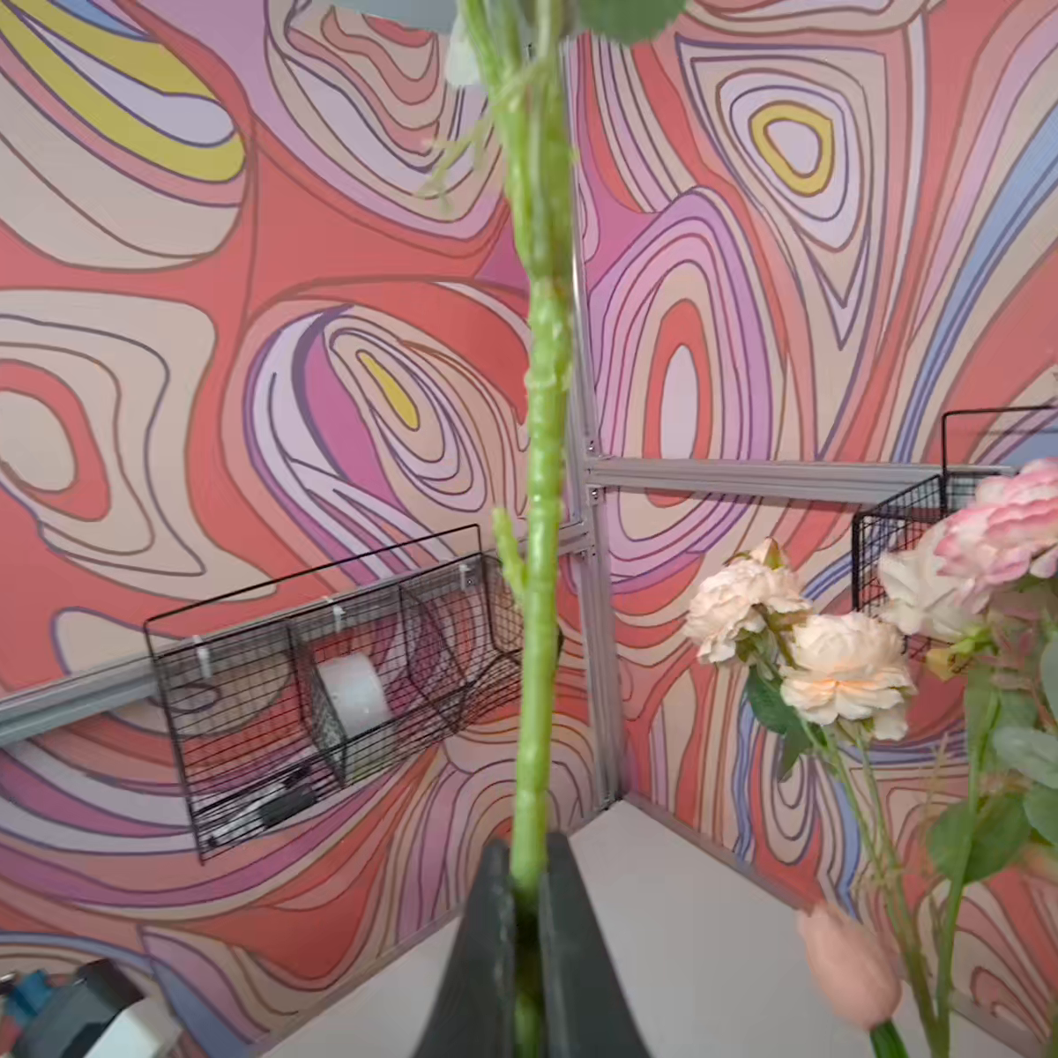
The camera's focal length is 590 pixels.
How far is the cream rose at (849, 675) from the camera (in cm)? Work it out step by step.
Actual size ≈ 5.6 cm
Edge pixels: (840, 718), (862, 614)
Size in the image = √((862 − 840)² + (718 − 614)²) = 106 px
Distance = focal length × actual size ÷ size in the image = 590 × 5.6 ÷ 106 = 31.2 cm
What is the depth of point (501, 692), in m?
0.793
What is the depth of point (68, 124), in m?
0.484
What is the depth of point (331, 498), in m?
0.639
